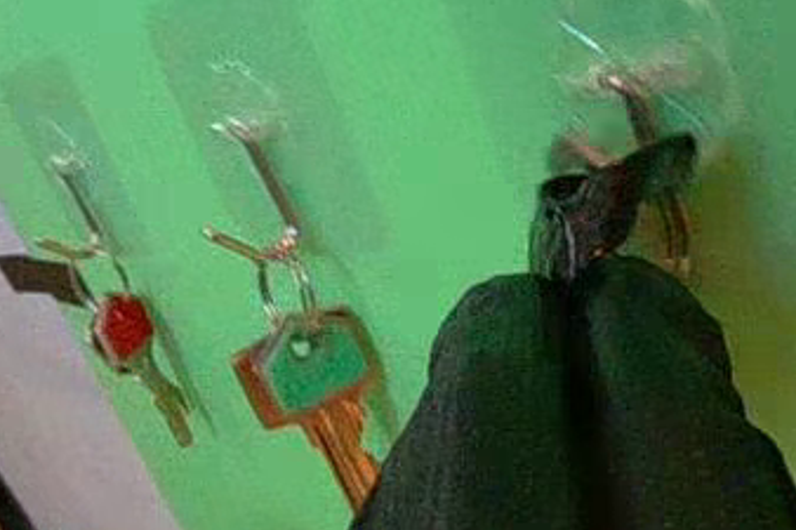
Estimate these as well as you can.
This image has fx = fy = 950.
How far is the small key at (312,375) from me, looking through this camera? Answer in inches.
6.9 inches.
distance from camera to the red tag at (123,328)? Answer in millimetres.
247 millimetres.
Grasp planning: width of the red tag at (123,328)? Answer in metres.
0.017 metres.
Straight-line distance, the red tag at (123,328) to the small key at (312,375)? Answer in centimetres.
9.4 centimetres.
